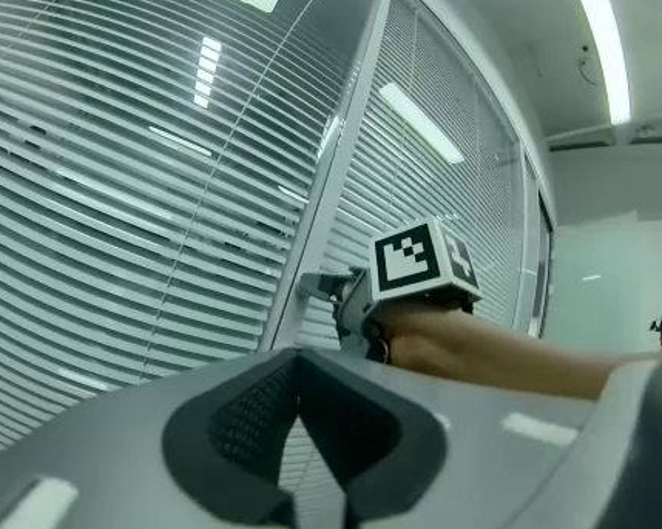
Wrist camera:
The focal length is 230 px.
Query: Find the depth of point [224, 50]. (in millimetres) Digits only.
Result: 267
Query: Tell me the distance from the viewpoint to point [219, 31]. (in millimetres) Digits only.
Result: 257
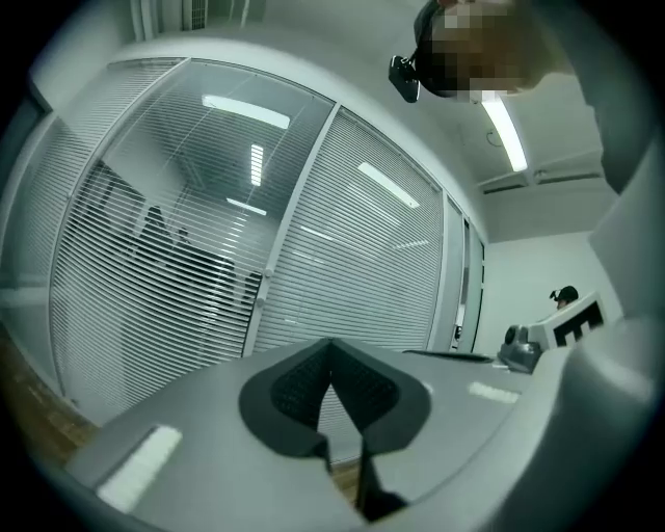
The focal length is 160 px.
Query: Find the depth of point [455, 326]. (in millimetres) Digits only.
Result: 1285
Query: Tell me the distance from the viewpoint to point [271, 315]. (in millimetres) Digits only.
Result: 578
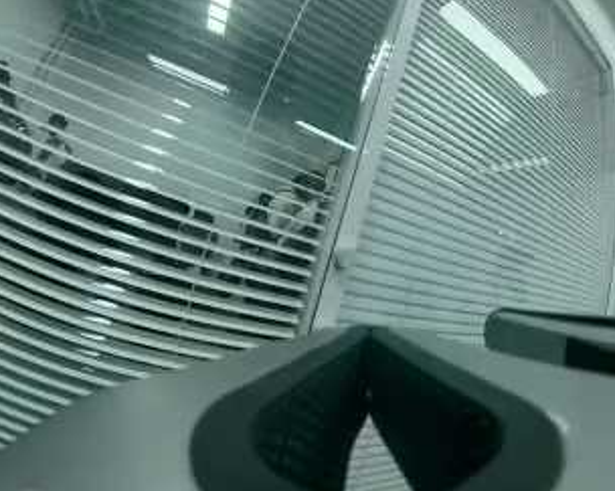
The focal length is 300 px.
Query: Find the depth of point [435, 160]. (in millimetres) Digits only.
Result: 582
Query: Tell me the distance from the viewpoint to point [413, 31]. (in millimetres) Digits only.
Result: 552
